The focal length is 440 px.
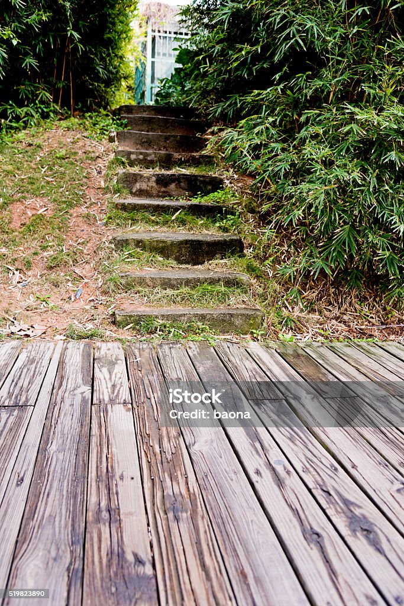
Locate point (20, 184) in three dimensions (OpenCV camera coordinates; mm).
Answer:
(-1325, -864, 3254)

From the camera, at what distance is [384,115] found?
2.37 meters

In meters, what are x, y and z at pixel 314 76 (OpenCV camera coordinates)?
(0.73, -1.48, 2.90)

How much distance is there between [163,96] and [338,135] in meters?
2.84

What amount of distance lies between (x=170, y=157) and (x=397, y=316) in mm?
2103

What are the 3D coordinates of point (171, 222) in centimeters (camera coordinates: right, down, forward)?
(-21, -55, 302)

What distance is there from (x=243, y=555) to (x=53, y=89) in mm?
4469

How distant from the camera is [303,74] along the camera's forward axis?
114 inches

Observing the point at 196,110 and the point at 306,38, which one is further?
the point at 196,110

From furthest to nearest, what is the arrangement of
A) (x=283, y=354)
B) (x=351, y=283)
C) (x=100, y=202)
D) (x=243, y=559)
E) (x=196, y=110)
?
(x=196, y=110)
(x=100, y=202)
(x=351, y=283)
(x=283, y=354)
(x=243, y=559)

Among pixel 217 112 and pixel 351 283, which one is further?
pixel 217 112

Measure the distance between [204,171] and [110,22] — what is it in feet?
6.49

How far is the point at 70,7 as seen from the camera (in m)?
3.88

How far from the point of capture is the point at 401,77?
100 inches

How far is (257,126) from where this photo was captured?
2.87m

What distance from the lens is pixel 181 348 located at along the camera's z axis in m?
2.12

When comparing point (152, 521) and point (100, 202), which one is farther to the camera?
point (100, 202)

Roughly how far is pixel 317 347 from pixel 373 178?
37.6 inches

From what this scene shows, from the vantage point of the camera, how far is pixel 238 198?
3246mm

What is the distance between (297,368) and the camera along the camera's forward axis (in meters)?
2.01

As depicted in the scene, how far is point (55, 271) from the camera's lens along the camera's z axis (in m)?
2.71

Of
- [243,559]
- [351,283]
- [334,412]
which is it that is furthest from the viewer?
[351,283]

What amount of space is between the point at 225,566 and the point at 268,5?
9.97ft
